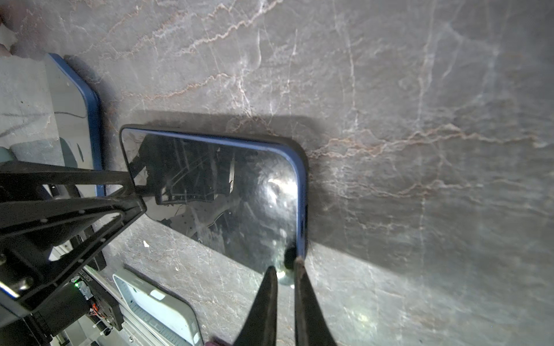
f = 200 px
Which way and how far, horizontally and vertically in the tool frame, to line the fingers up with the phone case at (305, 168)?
Right 11 millimetres and up 44 millimetres
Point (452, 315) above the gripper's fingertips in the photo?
No
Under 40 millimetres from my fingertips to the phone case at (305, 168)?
No
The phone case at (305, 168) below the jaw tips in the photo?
No
